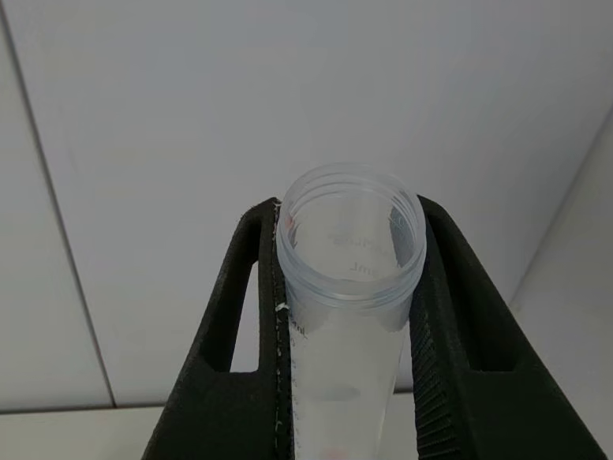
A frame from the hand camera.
Looking at the spot at pixel (456, 260) and the spot at pixel (171, 363), the camera sits closer to the spot at pixel (456, 260).
The segment joining the spot at pixel (148, 35) and the spot at pixel (562, 139) has a length of 29.8 centimeters.
A string stretched from the spot at pixel (320, 135) to the spot at pixel (170, 173) would measure 10.7 centimeters.
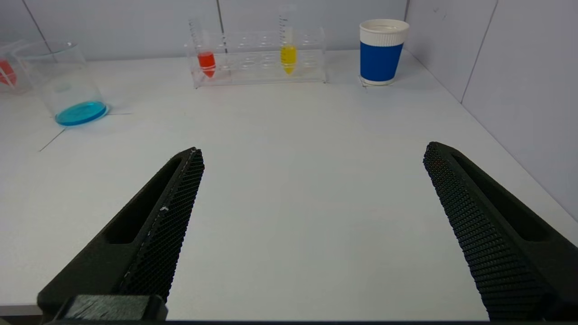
Looking at the spot at pixel (483, 254) and the spot at pixel (471, 119), the camera sits closer to the spot at pixel (483, 254).
The segment joining the spot at pixel (483, 254) and the spot at pixel (471, 119) has a length of 38.9 centimeters.
A string stretched from the spot at pixel (389, 124) to the spot at pixel (356, 133) would measure 5.2 centimeters.
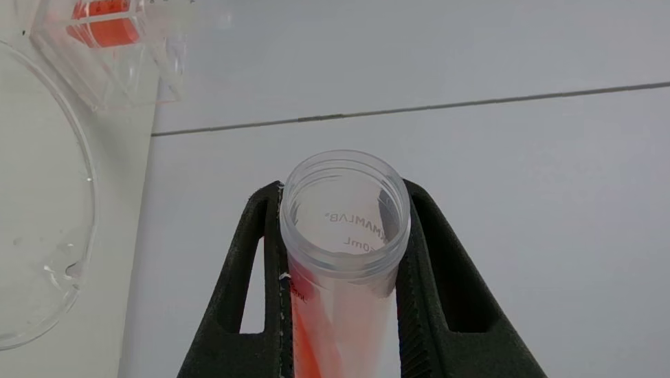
Looking at the spot at pixel (541, 45) and the spot at pixel (494, 233), the camera sits closer to the spot at pixel (494, 233).
The segment joining the spot at pixel (560, 283) and the spot at pixel (494, 233) has a length of 6.3 centimeters.
A string stretched from the spot at pixel (541, 45) to the spot at pixel (521, 175) would measure 14.8 centimeters.
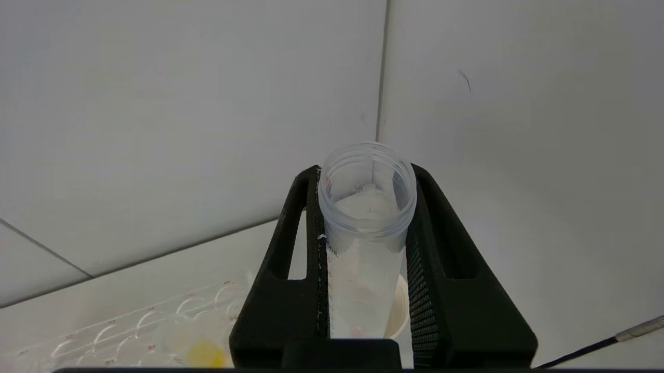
Looking at the spot at pixel (312, 203) and the spot at pixel (636, 349), the camera sits closer to the spot at pixel (312, 203).
The segment joining the spot at pixel (312, 203) and the spot at pixel (170, 314) has a length of 25.8 centimeters.
A string stretched from the spot at pixel (439, 75) to the spot at pixel (100, 351) would measure 43.1 centimeters.
